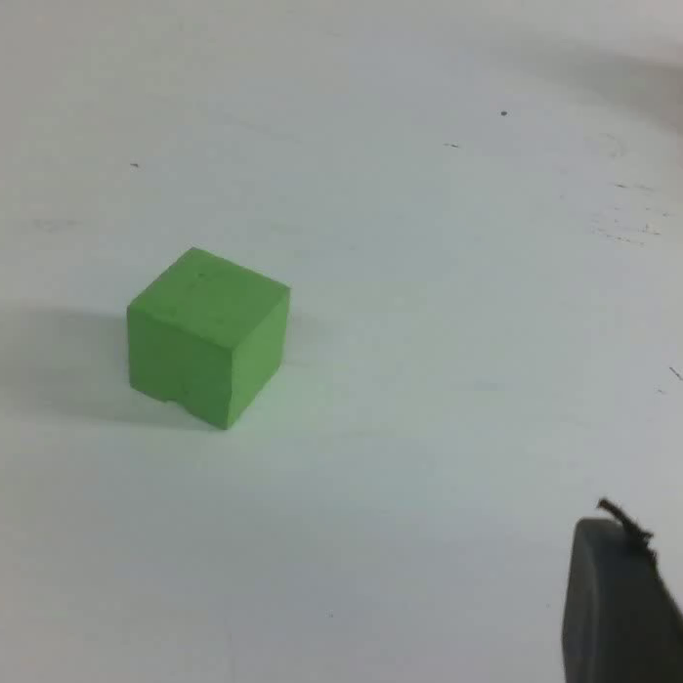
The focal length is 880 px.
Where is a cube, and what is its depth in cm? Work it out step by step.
Pixel: (205, 319)
Edge pixels: (174, 400), (235, 265)
Apparent span = √((235 - 174)² + (400 - 265)²) = 148 px
Actual span ≈ 4.5 cm
Depth = focal length × actual span / apparent span = 880 × 4.5 / 148 = 26.8 cm
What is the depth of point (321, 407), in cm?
28.2
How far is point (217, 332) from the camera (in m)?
0.248
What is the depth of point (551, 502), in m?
0.271
